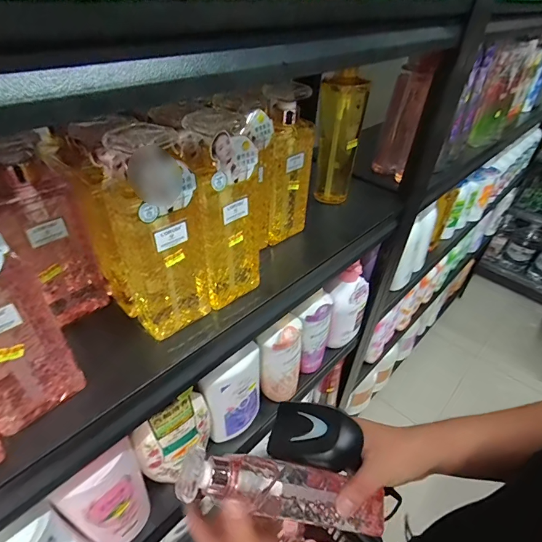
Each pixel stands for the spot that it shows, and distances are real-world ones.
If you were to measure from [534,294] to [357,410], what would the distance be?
5.277ft

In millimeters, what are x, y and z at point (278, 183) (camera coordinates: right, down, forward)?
(10, -122, 500)

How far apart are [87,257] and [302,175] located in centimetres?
30.9

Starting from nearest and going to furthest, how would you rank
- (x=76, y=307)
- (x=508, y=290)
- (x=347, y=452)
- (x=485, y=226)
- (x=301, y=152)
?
1. (x=347, y=452)
2. (x=76, y=307)
3. (x=301, y=152)
4. (x=485, y=226)
5. (x=508, y=290)

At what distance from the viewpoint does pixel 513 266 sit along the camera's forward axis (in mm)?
2314

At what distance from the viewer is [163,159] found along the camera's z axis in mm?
300

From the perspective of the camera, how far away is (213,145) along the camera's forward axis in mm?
331

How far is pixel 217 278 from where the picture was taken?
0.432 meters

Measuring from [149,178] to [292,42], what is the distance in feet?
0.523

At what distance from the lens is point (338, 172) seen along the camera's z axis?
677 millimetres

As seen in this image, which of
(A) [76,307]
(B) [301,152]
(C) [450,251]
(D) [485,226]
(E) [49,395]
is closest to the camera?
(E) [49,395]

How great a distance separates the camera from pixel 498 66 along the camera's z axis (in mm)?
840

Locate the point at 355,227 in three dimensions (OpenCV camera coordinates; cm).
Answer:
(15.2, -7.8, 64.7)

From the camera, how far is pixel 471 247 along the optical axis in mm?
1824

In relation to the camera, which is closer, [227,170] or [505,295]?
[227,170]

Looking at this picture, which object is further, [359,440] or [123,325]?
[123,325]

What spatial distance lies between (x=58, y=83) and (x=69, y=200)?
0.682 ft

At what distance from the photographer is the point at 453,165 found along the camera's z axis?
0.884 metres

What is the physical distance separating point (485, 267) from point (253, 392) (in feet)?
7.603

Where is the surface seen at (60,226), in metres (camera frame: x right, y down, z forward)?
(-0.208, -0.044, 0.353)

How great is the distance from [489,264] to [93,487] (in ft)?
8.516

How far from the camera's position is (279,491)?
374 mm

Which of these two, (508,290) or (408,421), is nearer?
(408,421)
